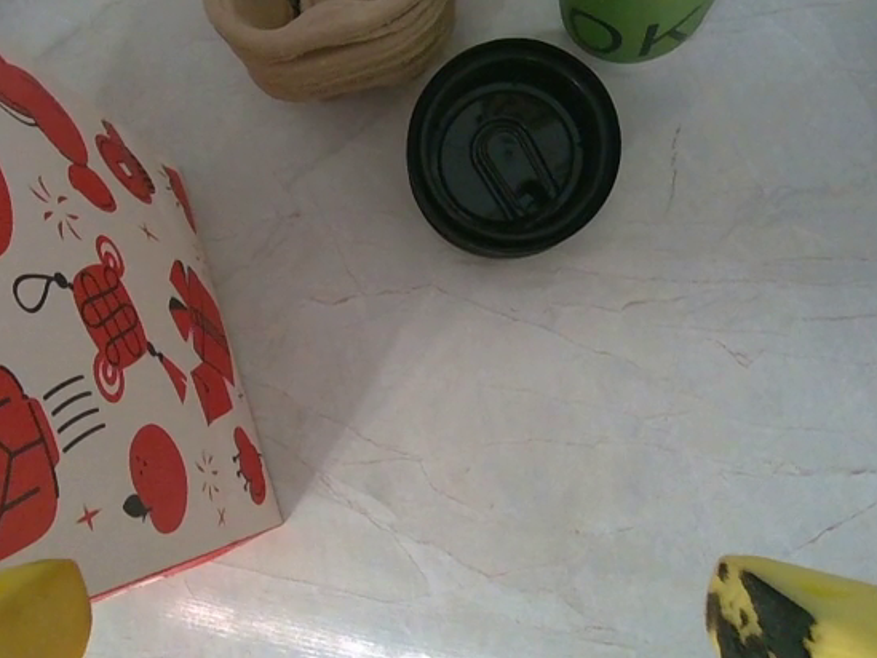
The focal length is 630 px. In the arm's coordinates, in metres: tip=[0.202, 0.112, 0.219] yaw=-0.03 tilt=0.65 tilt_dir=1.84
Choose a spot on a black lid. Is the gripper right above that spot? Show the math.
Black lid: at (515, 126)
Where the gripper would land: (491, 495)
Error right in the picture: about 0.019 m
Error up in the picture: about 0.166 m
Picture right, in the arm's axes = (cos(yaw), sin(yaw)) = (cos(-0.03), sin(-0.03)) = (1.000, -0.030)
Picture up, in the arm's axes = (-sin(yaw), cos(yaw)) = (0.030, 1.000)
Move = error right * picture right + error up * picture up = 0.019 * (1.000, -0.030) + 0.166 * (0.030, 1.000) = (0.024, 0.165) m
Target = tip + move = (0.202, 0.112) + (0.024, 0.165) = (0.226, 0.277) m
Length of the move = sqrt(0.024^2 + 0.165^2) = 0.167 m
Lined up (within 0.02 m)? 0.167 >= 0.02, so no
